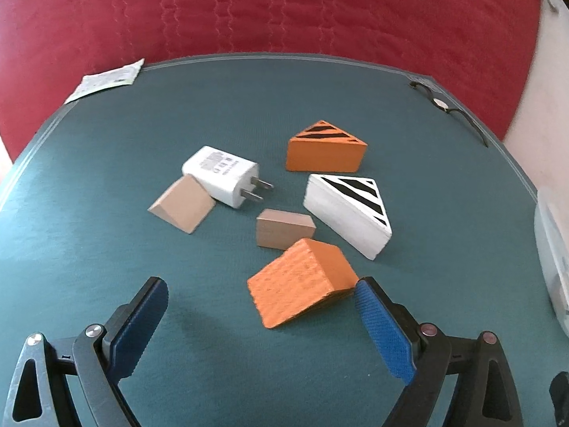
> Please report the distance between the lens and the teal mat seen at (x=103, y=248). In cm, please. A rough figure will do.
14 cm
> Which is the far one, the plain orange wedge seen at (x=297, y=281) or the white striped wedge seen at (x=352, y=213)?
the white striped wedge
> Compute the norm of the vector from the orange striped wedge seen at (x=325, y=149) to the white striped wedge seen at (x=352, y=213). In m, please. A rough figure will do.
0.06 m
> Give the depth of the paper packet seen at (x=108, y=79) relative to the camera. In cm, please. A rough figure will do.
33 cm
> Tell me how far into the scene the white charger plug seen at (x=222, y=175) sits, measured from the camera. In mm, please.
150 mm
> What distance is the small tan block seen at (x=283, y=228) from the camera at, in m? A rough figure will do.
0.13 m
